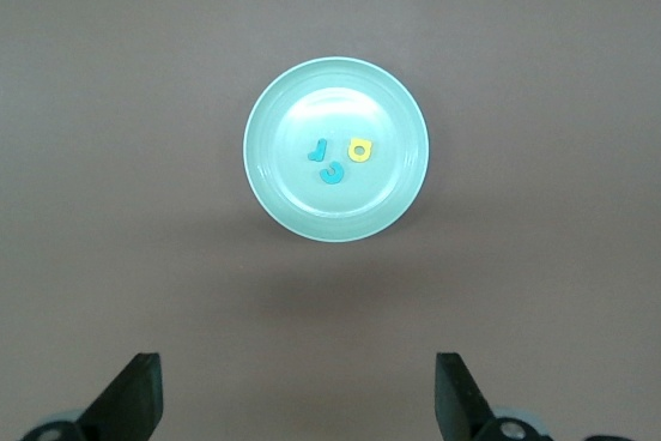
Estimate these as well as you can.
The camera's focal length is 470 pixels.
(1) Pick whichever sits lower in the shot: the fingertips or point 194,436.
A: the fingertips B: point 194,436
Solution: B: point 194,436
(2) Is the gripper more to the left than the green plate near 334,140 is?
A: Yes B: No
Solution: A: Yes
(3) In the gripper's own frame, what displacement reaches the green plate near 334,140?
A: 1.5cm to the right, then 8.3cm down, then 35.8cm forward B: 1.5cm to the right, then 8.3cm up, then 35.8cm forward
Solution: B: 1.5cm to the right, then 8.3cm up, then 35.8cm forward
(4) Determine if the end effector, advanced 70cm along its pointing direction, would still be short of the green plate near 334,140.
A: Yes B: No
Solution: B: No
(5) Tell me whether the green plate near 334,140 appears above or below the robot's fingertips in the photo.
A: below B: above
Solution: B: above
